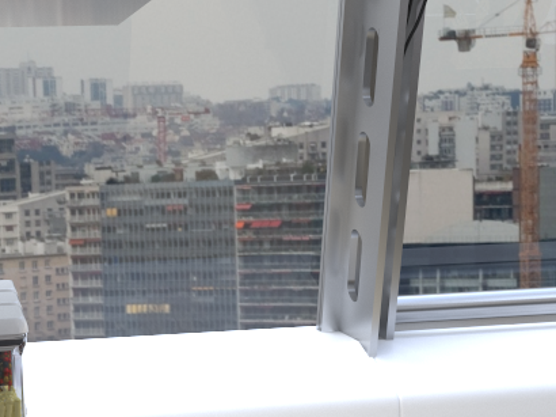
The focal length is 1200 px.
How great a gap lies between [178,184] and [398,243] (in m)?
0.65

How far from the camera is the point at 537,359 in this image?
355 centimetres

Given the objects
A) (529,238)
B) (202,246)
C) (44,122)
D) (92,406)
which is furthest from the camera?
(529,238)

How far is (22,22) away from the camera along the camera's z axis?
1.65 m

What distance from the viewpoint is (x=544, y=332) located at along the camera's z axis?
146 inches

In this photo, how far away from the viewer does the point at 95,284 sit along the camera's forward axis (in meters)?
3.54

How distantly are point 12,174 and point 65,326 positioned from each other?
51cm

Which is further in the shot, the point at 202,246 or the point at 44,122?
the point at 202,246

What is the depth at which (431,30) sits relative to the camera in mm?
3538

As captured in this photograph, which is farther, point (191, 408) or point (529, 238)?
point (529, 238)

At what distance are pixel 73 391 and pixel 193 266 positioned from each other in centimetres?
59

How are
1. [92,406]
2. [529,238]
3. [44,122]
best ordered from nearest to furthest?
1. [92,406]
2. [44,122]
3. [529,238]

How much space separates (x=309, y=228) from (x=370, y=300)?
326mm

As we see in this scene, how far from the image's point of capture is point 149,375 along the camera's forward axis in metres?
3.31

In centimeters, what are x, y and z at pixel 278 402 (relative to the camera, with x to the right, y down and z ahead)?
(0, 52, 323)

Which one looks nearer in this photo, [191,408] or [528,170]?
[191,408]

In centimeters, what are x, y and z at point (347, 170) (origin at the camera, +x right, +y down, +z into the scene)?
(20, -11, 359)

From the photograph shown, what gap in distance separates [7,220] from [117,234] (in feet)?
1.06

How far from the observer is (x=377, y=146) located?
132 inches

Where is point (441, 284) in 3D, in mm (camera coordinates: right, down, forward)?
(506, 239, 3832)

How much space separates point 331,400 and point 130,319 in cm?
70

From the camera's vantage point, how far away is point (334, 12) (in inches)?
136

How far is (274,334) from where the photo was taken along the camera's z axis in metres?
3.72
